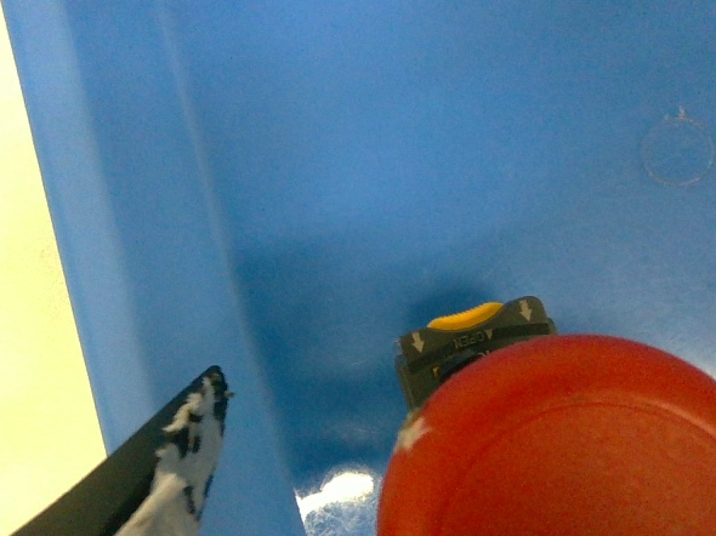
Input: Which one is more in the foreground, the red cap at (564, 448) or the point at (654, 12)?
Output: the red cap at (564, 448)
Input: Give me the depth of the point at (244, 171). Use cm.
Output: roughly 12.8 centimetres
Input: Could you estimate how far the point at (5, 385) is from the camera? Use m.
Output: roughly 0.143 metres
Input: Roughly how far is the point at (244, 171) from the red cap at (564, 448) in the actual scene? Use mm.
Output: roughly 101 millimetres
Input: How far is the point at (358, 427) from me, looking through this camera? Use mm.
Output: roughly 118 millimetres
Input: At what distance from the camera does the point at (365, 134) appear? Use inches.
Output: roughly 5.0 inches
